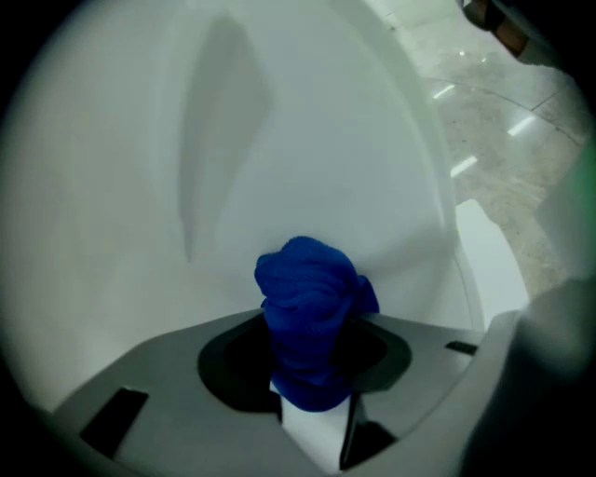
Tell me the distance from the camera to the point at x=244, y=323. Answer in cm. 6.5 centimeters
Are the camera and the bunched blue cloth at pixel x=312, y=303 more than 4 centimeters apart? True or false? true
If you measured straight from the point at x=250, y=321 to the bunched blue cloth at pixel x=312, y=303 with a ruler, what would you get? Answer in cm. 3.6 centimeters
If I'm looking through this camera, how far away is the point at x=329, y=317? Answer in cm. 7.1 centimeters
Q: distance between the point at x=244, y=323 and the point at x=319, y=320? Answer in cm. 4.0 centimeters
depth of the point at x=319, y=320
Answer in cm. 6.8 centimeters
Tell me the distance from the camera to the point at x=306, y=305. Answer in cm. 6.8 centimeters
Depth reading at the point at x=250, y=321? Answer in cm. 6.8 centimeters
